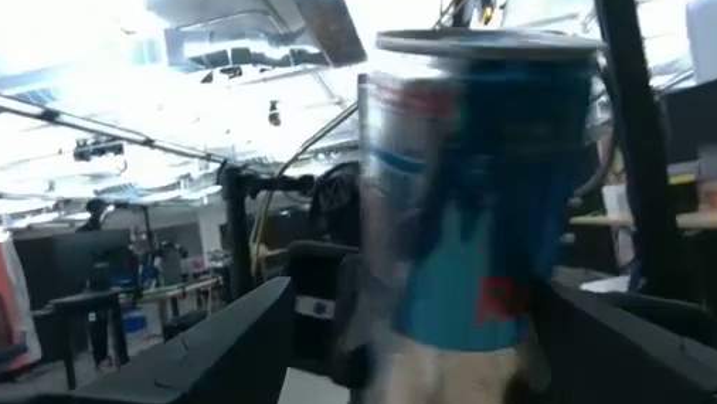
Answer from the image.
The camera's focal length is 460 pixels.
Query: camera to the surface at [284, 128] distance pls
I need it in metres. Leave out the unit.
Result: 4.78
Query: how much behind the surface at [68, 330] is the surface at [40, 220]
I need it in metres. Leave out the unit.
Result: 0.79
Query: Checking: how far is the surface at [176, 304] from my camera right now? I need it in metres. Leave out the unit.
Result: 4.72
Query: For this image, determine the depth of the surface at [377, 87]. I need it in metres. Leave out the unit.
Result: 0.10
Query: whether the surface at [128, 323] is farther from the viewer than the surface at [260, 247]
Answer yes or no.
Result: Yes
Query: How far is the surface at [40, 220] from the surface at [284, 128]? I need it in metres. Leave out the unit.
Result: 2.63
